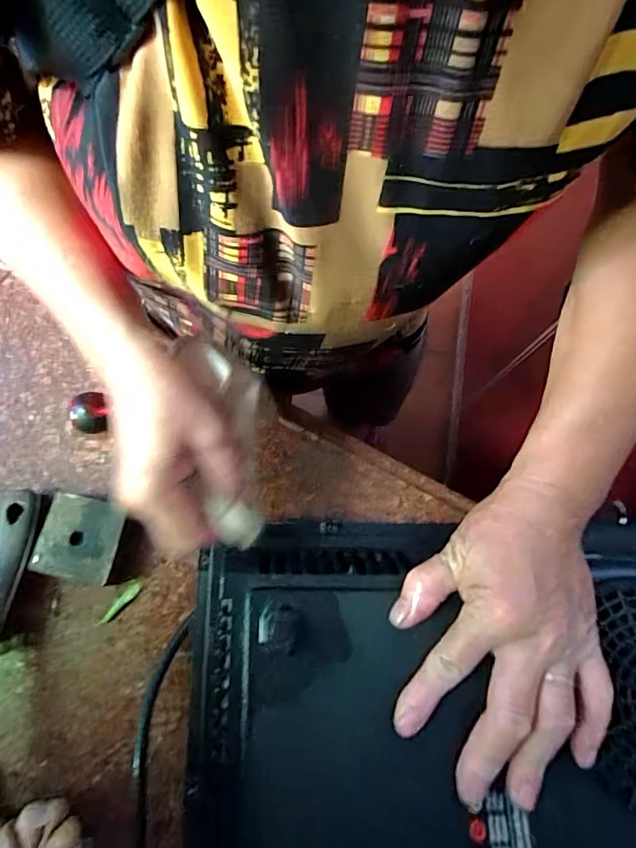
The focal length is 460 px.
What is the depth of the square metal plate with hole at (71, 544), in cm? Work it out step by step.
Opposite edges: (95, 497), (71, 583)
Real size ~ 6.9 cm
Size in pixels = sqrt((95 - 71)**2 + (583 - 497)**2) = 89 px
Depth = focal length * real size / size in pixels = 460 * 6.9 / 89 = 35.7 cm
